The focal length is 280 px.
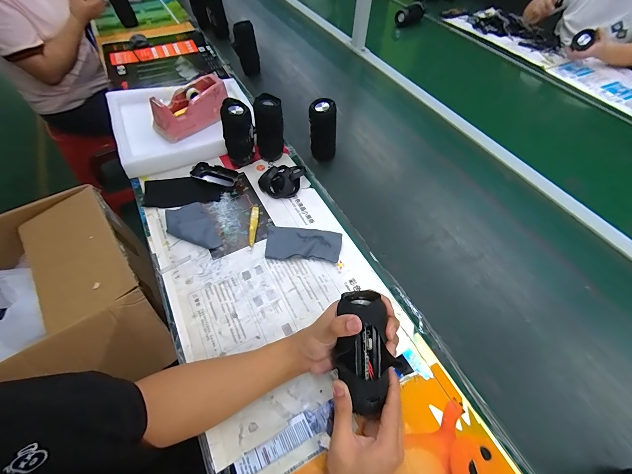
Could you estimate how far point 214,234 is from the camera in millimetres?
591

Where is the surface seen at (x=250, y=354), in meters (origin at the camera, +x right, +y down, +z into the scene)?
(-0.097, 0.174, 0.414)

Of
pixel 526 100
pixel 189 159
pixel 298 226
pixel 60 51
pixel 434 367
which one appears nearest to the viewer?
pixel 434 367

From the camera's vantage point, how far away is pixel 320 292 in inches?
20.77

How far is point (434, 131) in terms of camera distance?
0.76 m

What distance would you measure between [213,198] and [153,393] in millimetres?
406

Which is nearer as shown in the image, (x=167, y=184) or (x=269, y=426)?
(x=269, y=426)

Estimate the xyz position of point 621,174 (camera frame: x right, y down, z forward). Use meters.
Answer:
(1.159, -0.238, 1.057)

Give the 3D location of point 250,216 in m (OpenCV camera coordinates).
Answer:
(-0.145, -0.045, 0.617)

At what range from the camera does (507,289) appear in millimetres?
557

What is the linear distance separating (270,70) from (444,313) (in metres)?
0.95

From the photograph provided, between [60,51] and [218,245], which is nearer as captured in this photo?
[218,245]

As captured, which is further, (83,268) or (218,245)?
(83,268)

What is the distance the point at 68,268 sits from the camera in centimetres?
66.6

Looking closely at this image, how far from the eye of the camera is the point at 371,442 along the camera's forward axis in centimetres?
33.3

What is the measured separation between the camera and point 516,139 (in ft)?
4.34

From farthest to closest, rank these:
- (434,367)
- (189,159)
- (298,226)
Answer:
1. (189,159)
2. (298,226)
3. (434,367)

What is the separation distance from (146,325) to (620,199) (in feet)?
5.32

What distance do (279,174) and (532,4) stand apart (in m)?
1.57

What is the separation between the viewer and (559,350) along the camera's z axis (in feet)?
1.61

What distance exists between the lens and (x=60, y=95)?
111.2 cm

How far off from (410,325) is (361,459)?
230mm

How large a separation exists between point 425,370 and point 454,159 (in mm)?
539
